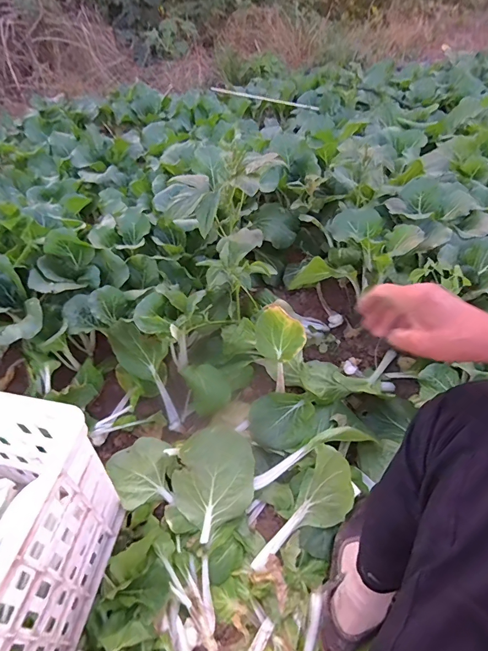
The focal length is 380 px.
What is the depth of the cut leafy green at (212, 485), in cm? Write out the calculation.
Edge pixels: (207, 428), (207, 543)
True size ≈ 20.0 cm
Apparent size = 543 - 428 = 115 px
Depth = focal length · true size / apparent size = 380 · 20.0 / 115 = 66.1 cm
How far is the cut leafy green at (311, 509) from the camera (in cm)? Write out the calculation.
Edge pixels: (329, 445), (257, 570)
True size ≈ 24.1 cm
Apparent size = √((329 - 257)² + (570 - 445)²) = 144 px
Depth = focal length · true size / apparent size = 380 · 24.1 / 144 = 63.6 cm
